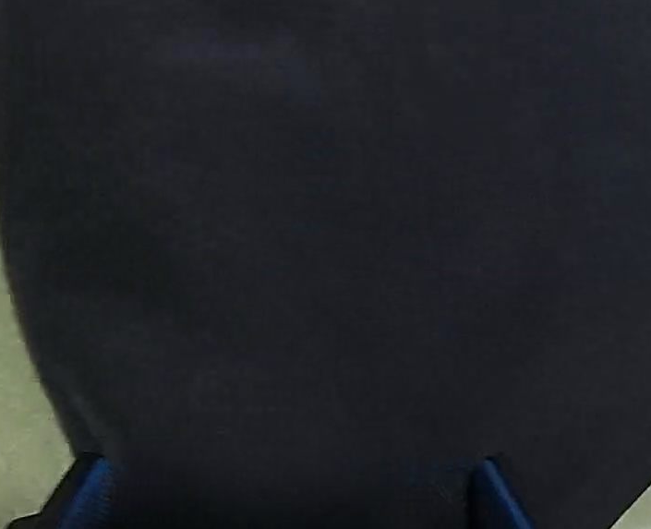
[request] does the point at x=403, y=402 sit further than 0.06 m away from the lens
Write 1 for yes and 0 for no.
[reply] 1
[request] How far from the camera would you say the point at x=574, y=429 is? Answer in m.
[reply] about 0.132 m
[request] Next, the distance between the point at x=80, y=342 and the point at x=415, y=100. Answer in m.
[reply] about 0.106 m
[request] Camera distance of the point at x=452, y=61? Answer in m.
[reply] about 0.160 m
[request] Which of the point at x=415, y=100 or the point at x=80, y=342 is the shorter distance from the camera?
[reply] the point at x=80, y=342
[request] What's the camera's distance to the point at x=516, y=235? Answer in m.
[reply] about 0.145 m
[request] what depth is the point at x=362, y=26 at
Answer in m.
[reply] about 0.157 m
